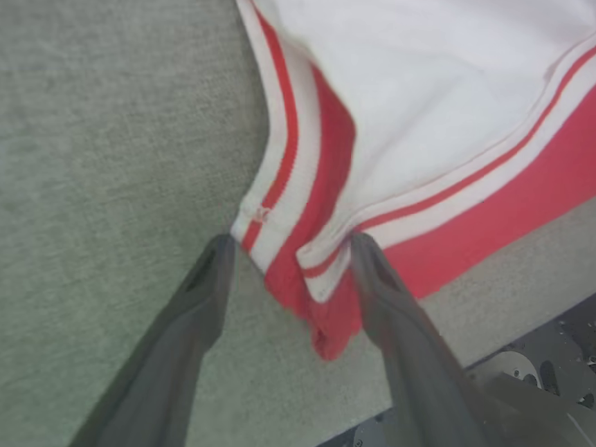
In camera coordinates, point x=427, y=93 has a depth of 114 millimetres.
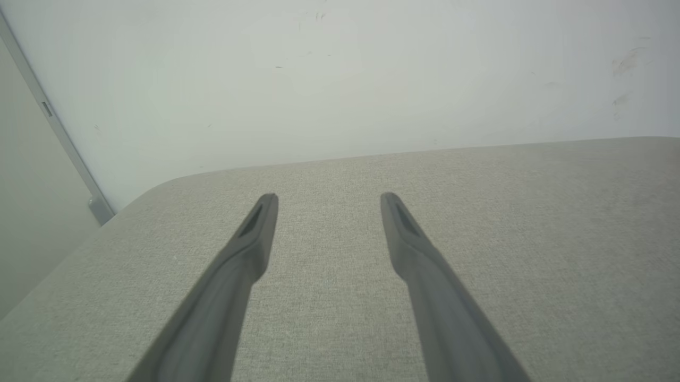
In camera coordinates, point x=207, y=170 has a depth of 730 millimetres.
